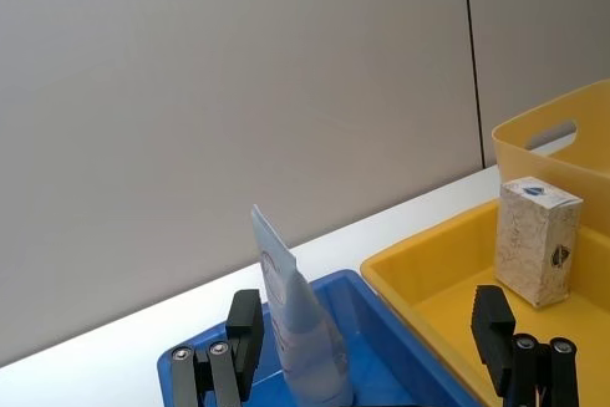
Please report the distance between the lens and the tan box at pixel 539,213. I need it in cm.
Around 39.1 cm.
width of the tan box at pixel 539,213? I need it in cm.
Best guess: 6.7 cm.
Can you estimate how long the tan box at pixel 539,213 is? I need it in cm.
10.4 cm end to end.
